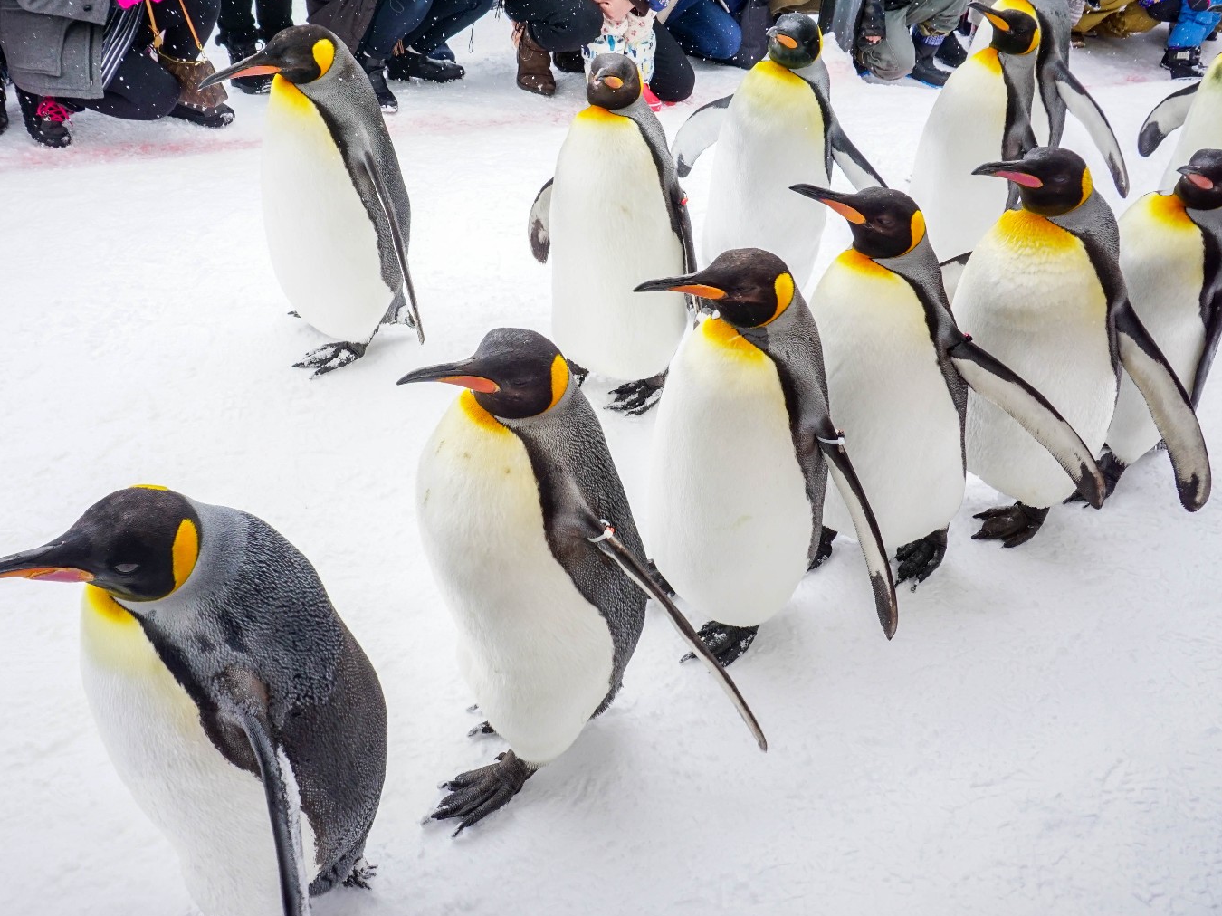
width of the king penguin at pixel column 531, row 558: 0.4 m.
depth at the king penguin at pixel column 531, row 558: 2.1 m.
